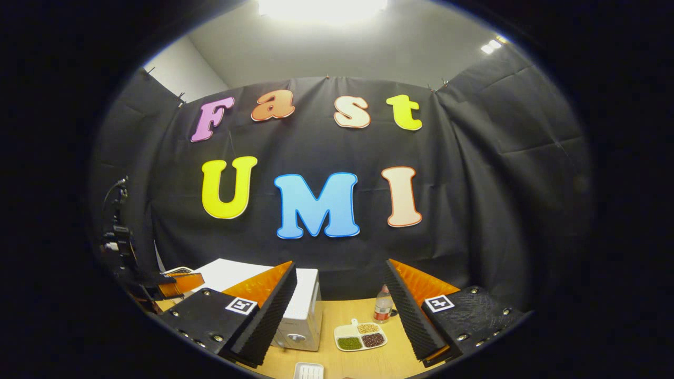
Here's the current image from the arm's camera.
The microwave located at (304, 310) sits 271 mm from the camera.
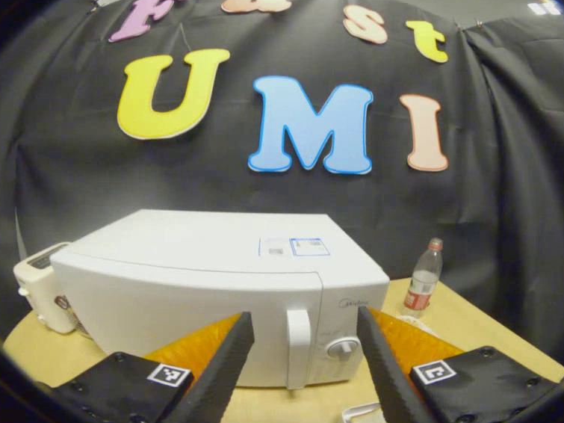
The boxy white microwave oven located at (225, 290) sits 212 mm from the camera.
